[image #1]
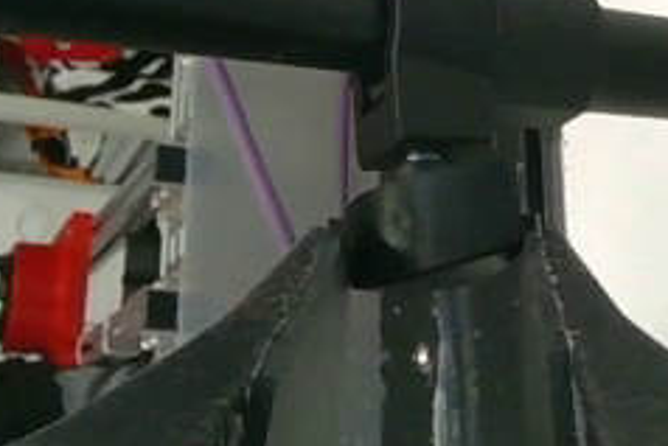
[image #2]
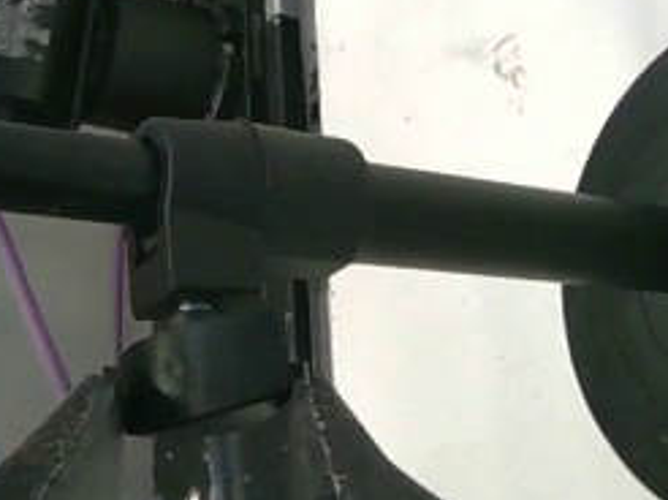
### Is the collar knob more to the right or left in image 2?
Left

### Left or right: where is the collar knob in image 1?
Right

